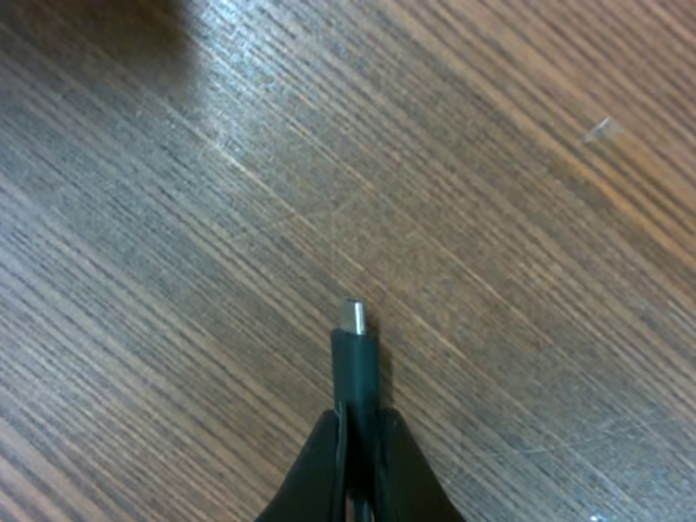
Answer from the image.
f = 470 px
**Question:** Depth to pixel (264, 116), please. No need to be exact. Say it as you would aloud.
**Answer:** One hundred one millimetres

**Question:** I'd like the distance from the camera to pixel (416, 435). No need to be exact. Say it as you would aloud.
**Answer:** One hundred one millimetres

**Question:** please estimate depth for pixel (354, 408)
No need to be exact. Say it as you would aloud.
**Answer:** Ninety-five millimetres

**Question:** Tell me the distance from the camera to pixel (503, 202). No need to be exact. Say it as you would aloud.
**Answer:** One hundred millimetres

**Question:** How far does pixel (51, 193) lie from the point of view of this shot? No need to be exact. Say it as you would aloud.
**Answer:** One hundred two millimetres

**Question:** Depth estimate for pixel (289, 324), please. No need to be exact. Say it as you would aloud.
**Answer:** One hundred one millimetres

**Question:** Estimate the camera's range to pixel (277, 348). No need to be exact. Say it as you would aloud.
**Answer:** One hundred one millimetres

